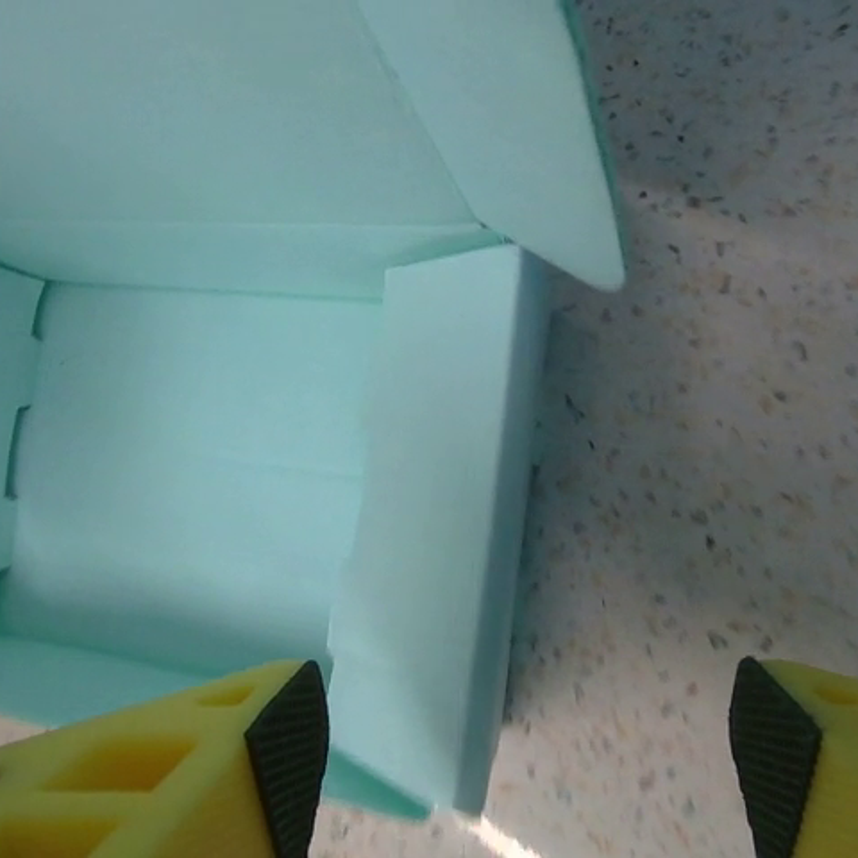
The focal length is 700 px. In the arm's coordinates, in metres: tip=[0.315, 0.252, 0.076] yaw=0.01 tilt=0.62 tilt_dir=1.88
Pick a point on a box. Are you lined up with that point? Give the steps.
Box: at (252, 231)
Going straight down, the gripper lands at: (588, 626)
Error right in the picture ~ -0.060 m
Error up in the picture ~ 0.083 m
Picture right, in the arm's axes = (cos(yaw), sin(yaw)) = (cos(0.01), sin(0.01)) = (1.000, 0.010)
Picture up, in the arm's axes = (-sin(yaw), cos(yaw)) = (-0.010, 1.000)
Move = error right * picture right + error up * picture up = -0.060 * (1.000, 0.010) + 0.083 * (-0.010, 1.000) = (-0.061, 0.082) m
Goal = tip + move = (0.315, 0.252) + (-0.061, 0.082) = (0.254, 0.334) m
Length of the move = sqrt((-0.061)**2 + 0.082**2) = 0.102 m
Lined up (within 0.02 m)? 0.102 >= 0.02, so no
